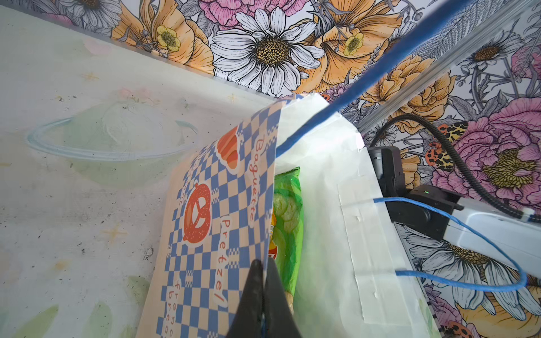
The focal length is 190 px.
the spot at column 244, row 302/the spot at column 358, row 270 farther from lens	spot at column 358, row 270
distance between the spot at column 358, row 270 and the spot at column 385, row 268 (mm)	27
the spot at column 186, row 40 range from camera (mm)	522
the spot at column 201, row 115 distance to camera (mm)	494
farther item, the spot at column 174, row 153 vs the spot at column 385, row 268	spot at column 174, row 153
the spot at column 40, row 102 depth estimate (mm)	338
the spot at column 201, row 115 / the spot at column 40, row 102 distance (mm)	284
